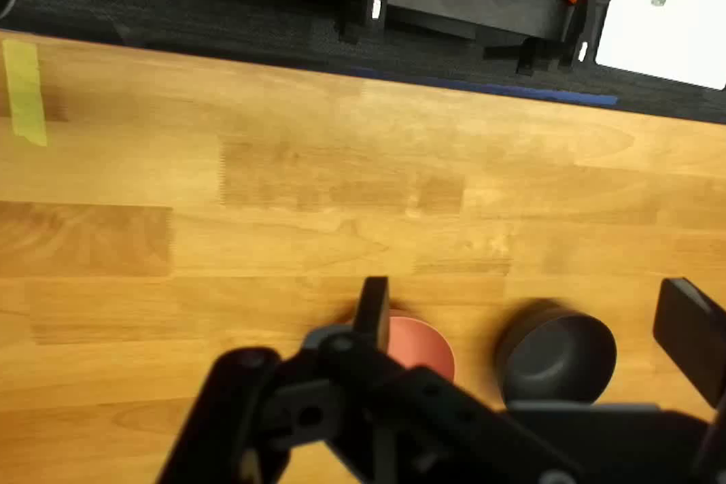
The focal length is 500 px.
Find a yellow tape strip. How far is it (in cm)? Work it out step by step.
Pixel: (24, 94)
Endpoints: (19, 41), (30, 143)
Size in pixels = √((30 − 19)² + (143 − 41)²) = 103 px
Actual size ≈ 8.7 cm
Depth = focal length × actual size ÷ size in pixels = 500 × 8.7 ÷ 103 = 42.2 cm
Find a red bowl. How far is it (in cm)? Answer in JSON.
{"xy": [421, 345], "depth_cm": 63.8}
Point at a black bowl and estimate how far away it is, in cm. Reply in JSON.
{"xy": [559, 359], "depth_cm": 72.6}
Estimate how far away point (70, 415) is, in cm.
55.2
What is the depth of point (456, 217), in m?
0.608
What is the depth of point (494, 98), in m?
0.573
